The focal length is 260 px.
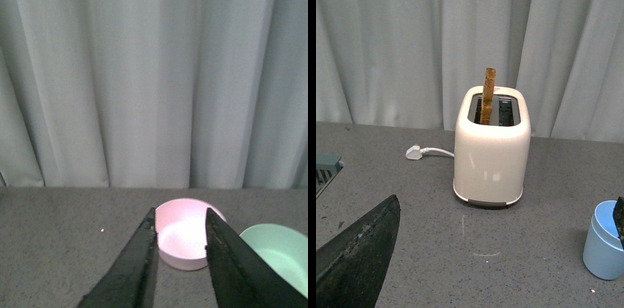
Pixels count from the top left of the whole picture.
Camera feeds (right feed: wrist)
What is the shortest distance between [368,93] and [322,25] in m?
0.184

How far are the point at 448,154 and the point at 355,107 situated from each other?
334 mm

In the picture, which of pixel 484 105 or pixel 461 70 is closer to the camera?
pixel 484 105

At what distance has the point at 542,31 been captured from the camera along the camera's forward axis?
0.568 m

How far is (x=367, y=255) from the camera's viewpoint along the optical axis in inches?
3.02

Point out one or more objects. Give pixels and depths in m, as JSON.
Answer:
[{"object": "nested tumblers", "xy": [608, 240], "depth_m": 0.334}, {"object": "cream two-slot toaster", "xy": [493, 155], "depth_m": 0.420}]

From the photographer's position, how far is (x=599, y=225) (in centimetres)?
34.4

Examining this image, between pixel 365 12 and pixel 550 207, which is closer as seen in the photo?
pixel 550 207

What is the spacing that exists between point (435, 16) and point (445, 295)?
57.4cm

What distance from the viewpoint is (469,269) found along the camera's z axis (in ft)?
1.255

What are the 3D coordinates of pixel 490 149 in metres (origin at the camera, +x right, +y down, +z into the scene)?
(0.034, -0.007, 0.415)

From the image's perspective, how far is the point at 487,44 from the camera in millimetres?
605

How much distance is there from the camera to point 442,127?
0.758 metres

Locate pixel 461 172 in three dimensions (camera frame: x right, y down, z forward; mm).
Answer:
(-14, 34, 456)

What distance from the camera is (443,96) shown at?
2.278 feet

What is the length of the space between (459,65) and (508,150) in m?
0.325

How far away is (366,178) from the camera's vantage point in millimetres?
559
